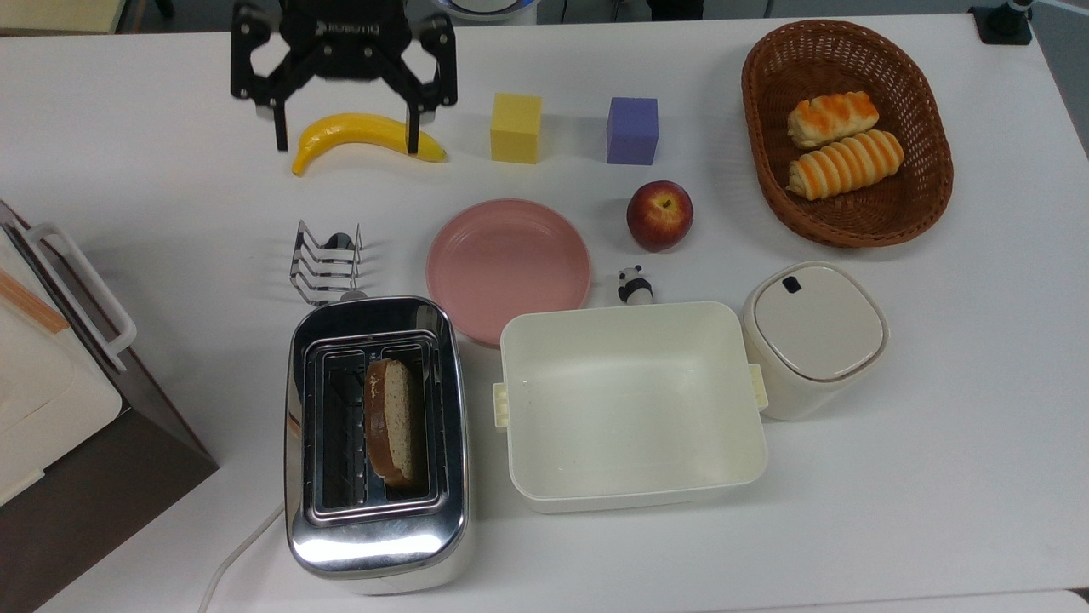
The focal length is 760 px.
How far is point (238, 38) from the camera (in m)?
0.479
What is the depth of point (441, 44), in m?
0.511
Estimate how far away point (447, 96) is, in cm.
54.1
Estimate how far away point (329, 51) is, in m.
0.490
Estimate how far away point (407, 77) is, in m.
0.526
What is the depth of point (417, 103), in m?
0.540
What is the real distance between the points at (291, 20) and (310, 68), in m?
0.032
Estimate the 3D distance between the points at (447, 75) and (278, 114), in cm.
12.0
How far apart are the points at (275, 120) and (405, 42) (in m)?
0.108
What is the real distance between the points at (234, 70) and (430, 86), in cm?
13.1
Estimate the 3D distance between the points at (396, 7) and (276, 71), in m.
0.105
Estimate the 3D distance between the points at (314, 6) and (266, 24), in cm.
4.9
